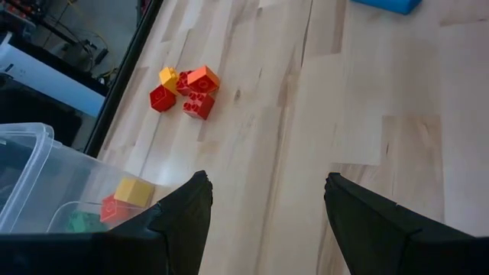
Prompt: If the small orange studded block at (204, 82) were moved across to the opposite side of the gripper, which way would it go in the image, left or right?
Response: right

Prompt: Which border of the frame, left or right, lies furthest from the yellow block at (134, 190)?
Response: right

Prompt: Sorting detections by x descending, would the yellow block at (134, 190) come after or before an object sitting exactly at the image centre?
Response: after

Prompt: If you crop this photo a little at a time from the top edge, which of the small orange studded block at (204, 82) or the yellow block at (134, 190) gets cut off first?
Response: the small orange studded block

